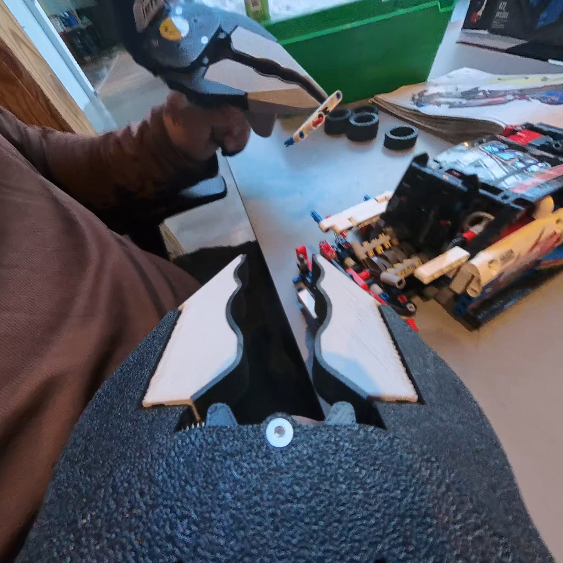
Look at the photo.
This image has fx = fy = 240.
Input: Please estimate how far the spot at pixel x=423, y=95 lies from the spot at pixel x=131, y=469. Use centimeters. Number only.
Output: 53.5
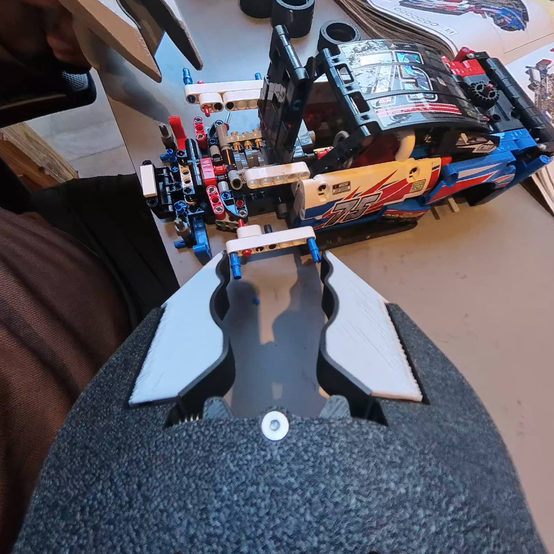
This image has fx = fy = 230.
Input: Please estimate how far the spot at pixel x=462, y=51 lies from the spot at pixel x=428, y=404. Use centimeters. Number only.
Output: 27.6
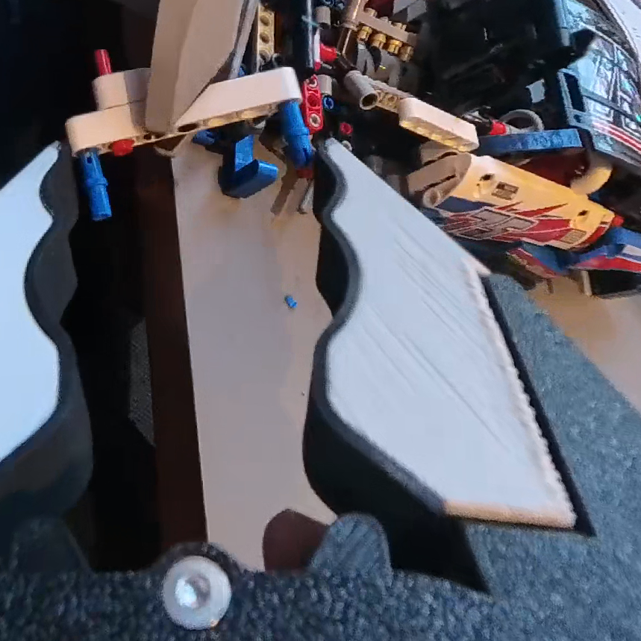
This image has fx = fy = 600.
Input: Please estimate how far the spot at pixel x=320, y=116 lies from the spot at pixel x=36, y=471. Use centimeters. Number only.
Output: 17.7
